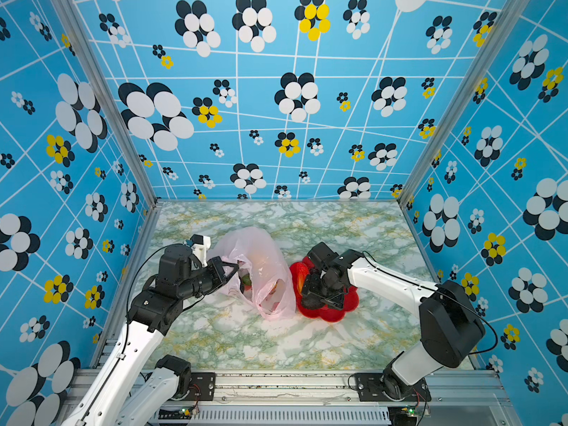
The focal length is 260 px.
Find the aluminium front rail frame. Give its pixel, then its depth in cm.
(242, 398), 74.0 cm
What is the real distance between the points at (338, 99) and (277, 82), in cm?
22.4
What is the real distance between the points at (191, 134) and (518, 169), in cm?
103.4
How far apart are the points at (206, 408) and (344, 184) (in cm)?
100.2
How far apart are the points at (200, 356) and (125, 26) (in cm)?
100.1
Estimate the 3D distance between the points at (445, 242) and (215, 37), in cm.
106.2
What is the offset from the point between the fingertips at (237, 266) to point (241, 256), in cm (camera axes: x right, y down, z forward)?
0.5, -1.8, 6.8
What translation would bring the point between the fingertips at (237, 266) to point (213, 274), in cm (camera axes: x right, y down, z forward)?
-4.8, 0.5, -9.1
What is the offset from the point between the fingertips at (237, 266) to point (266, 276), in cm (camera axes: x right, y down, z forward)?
8.2, 5.3, 12.0
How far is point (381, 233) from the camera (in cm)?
110.7
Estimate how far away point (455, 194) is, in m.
0.947
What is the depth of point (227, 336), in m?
0.846
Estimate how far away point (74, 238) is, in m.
0.768
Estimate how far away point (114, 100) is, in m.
0.904
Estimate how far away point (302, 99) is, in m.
0.914
